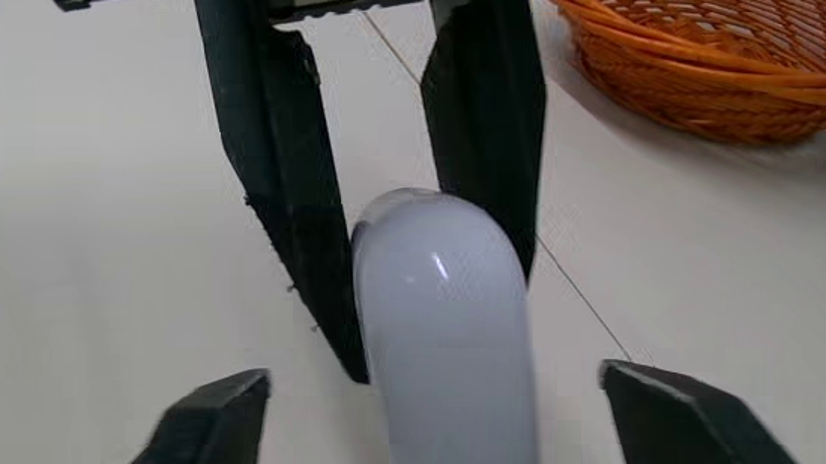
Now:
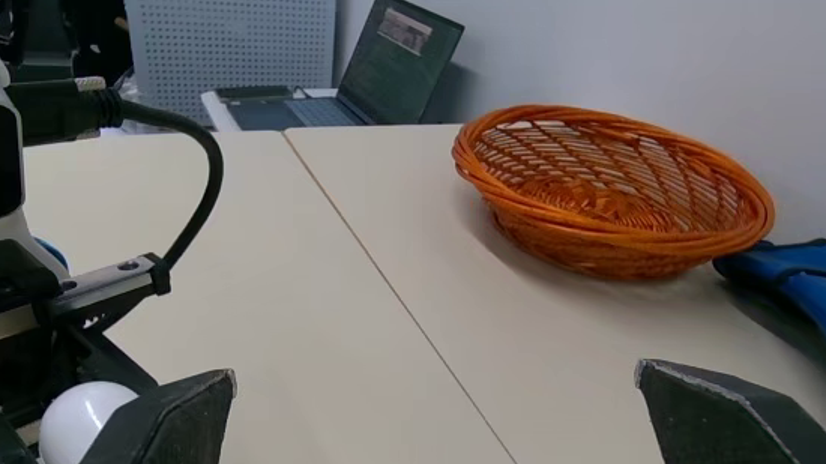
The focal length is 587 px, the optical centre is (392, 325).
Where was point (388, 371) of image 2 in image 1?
hidden
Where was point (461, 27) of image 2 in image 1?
out of view
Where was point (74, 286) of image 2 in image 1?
moved
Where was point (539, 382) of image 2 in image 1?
[653, 262]
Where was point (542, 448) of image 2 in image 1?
[664, 342]
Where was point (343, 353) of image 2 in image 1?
hidden
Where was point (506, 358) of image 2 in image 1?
[611, 231]
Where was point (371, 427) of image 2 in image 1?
hidden
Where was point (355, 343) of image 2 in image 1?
hidden
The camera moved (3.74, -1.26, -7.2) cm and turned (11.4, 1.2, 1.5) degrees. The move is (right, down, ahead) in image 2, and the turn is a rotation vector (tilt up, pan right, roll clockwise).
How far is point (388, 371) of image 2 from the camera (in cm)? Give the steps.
In image 1: hidden, so can't triangulate
Depth ≈ 38.9 cm
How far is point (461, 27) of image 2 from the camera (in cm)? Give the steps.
In image 1: out of view, so can't triangulate
Depth ≈ 98.2 cm
